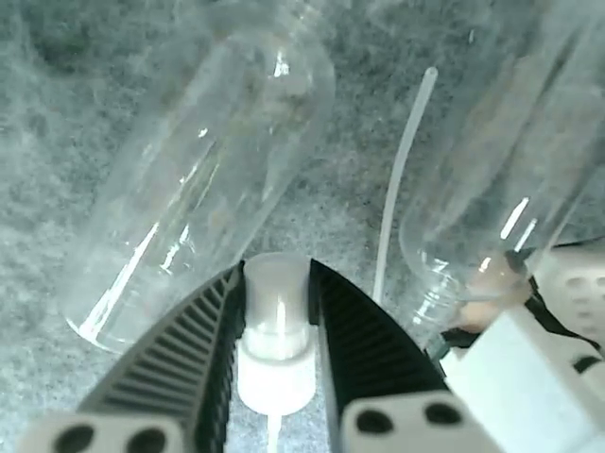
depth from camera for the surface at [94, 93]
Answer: 13.2 cm.
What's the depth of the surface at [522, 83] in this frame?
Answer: 13.8 cm.
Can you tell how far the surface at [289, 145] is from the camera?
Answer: 14.2 cm.
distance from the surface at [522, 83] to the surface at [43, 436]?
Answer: 15.6 cm.
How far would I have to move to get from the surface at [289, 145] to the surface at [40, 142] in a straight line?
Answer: 8.0 cm.
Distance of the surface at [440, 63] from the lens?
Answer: 13.5 cm.
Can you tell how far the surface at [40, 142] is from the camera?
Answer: 13.6 cm.
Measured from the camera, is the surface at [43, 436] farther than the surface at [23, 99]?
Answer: No.
